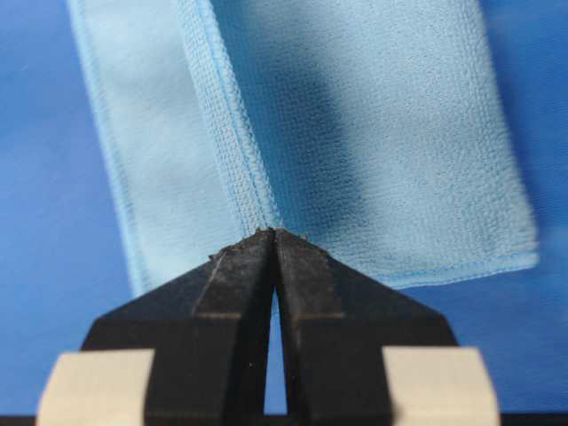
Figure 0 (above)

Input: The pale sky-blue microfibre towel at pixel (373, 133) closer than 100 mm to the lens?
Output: no
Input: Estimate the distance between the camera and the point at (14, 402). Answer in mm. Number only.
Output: 219
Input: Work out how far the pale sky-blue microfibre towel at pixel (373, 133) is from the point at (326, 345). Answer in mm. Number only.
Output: 130
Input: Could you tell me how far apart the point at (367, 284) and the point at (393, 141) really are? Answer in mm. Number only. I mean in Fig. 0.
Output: 105
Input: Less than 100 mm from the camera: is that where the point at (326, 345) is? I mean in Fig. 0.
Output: yes
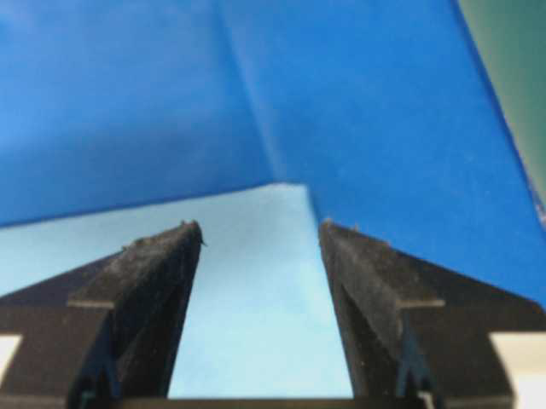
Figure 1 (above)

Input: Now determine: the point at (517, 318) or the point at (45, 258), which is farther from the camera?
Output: point at (45, 258)
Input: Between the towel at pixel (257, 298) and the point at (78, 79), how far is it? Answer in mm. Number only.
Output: 162
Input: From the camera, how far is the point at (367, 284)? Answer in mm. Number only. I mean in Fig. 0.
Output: 101
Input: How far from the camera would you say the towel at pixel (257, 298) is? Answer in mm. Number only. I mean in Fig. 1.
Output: 293
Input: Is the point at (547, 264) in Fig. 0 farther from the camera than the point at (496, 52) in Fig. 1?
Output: no
